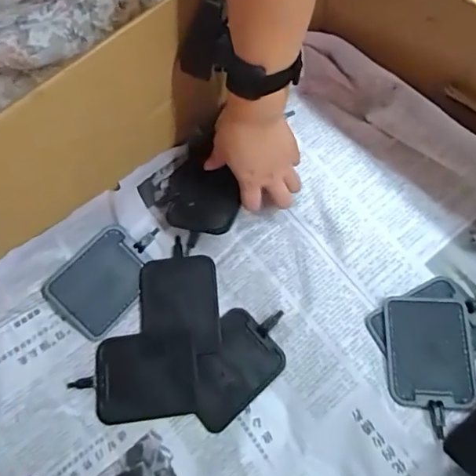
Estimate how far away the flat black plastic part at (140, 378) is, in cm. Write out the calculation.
Edge pixels: (68, 385), (196, 385)
True size ≈ 12.7 cm
Size in the image = 196 − 68 = 128 px
Focal length ≈ 510 px
Distance from the camera = focal length × true size ÷ size in the image = 510 × 12.7 ÷ 128 = 50.6 cm
